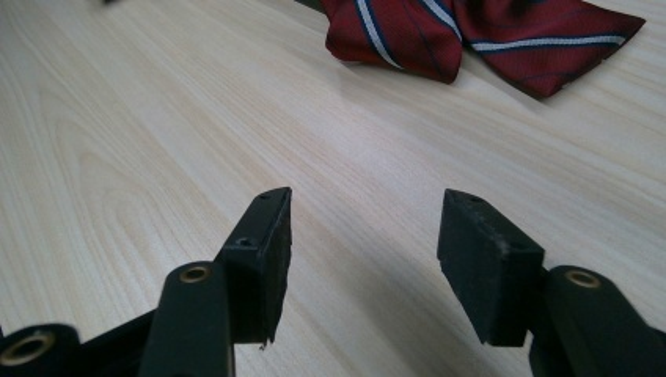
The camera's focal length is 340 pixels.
Is the point at x=578, y=219 more distant from the camera than 98 mm?
A) No B) Yes
B) Yes
Report the point-to-point distance between the point at x=547, y=292 and the point at x=578, y=219.
A) 168 mm B) 16 mm C) 35 mm D) 77 mm
D) 77 mm
between the point at x=201, y=190 and the point at x=547, y=292 which is further from camera
A) the point at x=201, y=190 B) the point at x=547, y=292
A) the point at x=201, y=190
Find the distance between the point at x=467, y=187 and the camera.
A) 279 mm B) 139 mm C) 69 mm
B) 139 mm
Depth check: which is nearer the camera, the point at x=35, y=91 or the point at x=420, y=91?
A) the point at x=420, y=91 B) the point at x=35, y=91
A) the point at x=420, y=91
Distance of the point at x=384, y=55 from camera < 80 mm?
A) Yes B) No
B) No
